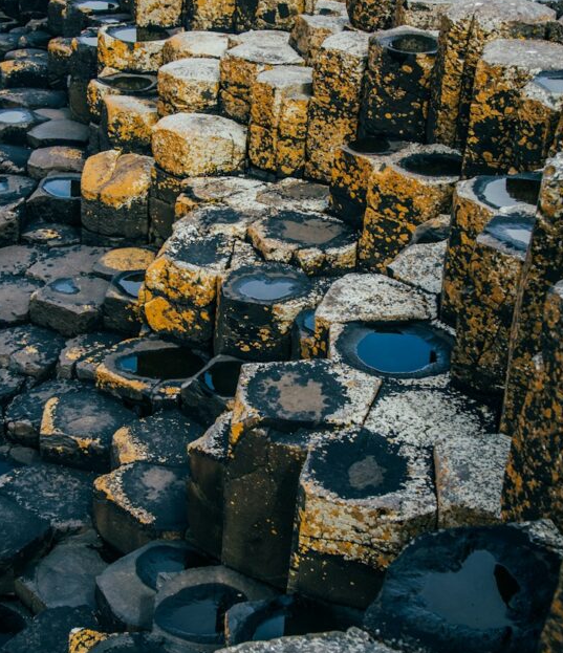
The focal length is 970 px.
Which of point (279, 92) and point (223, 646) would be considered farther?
point (279, 92)

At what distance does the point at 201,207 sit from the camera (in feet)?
18.0

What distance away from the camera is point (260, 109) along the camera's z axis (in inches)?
220

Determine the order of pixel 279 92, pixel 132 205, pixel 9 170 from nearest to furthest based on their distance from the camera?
pixel 279 92, pixel 132 205, pixel 9 170

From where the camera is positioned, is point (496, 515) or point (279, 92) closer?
point (496, 515)

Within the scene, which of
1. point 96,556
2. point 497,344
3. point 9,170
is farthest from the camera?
point 9,170

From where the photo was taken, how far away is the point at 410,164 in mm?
4722

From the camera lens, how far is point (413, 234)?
4584 millimetres

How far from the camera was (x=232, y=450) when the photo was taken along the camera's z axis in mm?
3518

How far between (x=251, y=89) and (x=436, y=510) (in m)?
3.57

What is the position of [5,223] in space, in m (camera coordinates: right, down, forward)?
(-2.06, -0.77, 7.12)

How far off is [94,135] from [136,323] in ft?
7.37

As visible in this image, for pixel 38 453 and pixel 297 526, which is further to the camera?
pixel 38 453

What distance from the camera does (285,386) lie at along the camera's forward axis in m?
3.54

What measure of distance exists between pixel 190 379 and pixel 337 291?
1.03m

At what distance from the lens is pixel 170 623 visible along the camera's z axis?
3440 mm

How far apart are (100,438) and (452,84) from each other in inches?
99.2

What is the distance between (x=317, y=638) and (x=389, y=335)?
189cm

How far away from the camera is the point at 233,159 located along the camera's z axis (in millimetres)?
5789

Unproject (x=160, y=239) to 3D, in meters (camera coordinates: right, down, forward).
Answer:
(-0.80, -0.58, 6.39)

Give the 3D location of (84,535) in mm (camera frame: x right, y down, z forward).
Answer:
(-945, 998, 4649)

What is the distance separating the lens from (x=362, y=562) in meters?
3.04

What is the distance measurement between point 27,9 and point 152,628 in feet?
30.7
